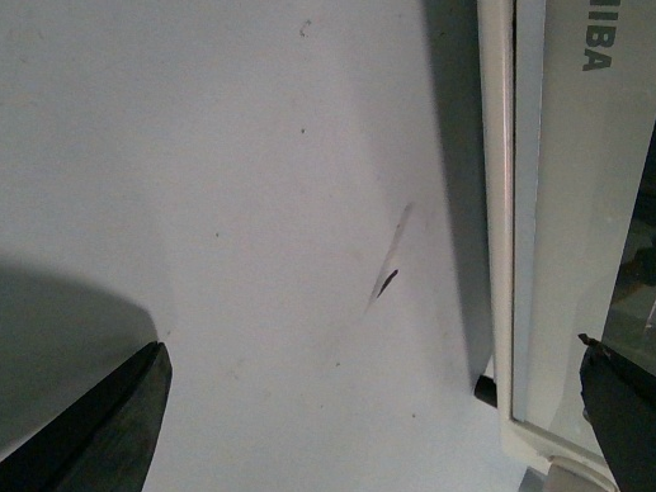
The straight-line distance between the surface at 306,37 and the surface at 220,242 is 1.9 inches.
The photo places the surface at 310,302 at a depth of 5.6 inches.
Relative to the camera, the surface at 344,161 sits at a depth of 5.4 inches.
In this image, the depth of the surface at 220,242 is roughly 4.2 inches.
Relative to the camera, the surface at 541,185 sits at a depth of 6.1 inches.
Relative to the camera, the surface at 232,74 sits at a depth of 3.8 inches.
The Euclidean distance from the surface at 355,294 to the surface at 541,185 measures 2.6 inches.
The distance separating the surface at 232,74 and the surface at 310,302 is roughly 2.7 inches.
